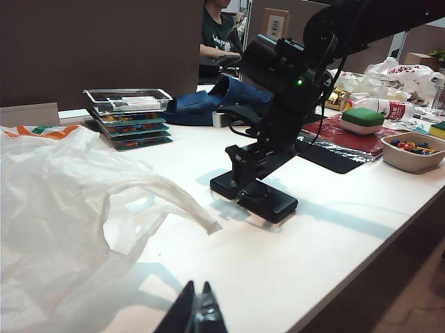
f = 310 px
Camera-wise, the spot at (84, 260) or the power bank at (257, 196), which is closer?
The spot at (84, 260) is in front.

Given the spot at (341, 186) and the spot at (303, 12), return the one farther from the camera.
The spot at (303, 12) is the farther one.

Please estimate how far the spot at (227, 263) lies from the power bank at (257, 196). I need it in mm. No need to be exact.
Estimated: 144 millimeters.

depth from camera for the spot at (354, 142)
I need it in mm. No need to be exact.
About 824 millimeters.

Please determine how far apart the spot at (84, 260) and the spot at (71, 87) are. I need it in mm. No need to be exact.
My estimate is 603 millimeters.

What is the true 3D distance from the spot at (354, 142) to the spot at (341, 186), in mm? No need to be exact.
About 264 millimeters.

What is the depth value of the spot at (162, 35), in mm? No need to be exact.
About 835 millimeters.

